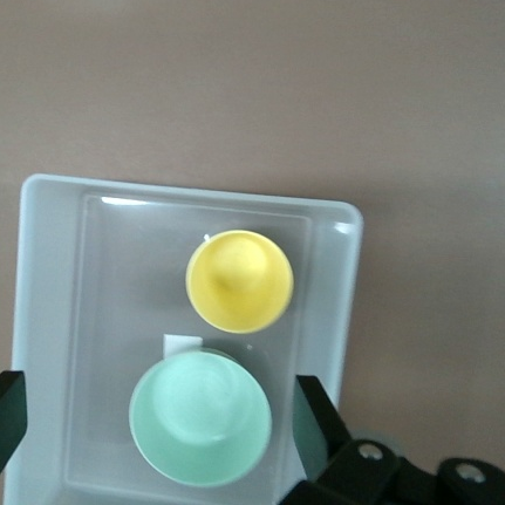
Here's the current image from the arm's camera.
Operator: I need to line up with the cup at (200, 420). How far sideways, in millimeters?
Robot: Right: 20 millimeters
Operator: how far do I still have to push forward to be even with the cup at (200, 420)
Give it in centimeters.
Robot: About 25.7 centimeters
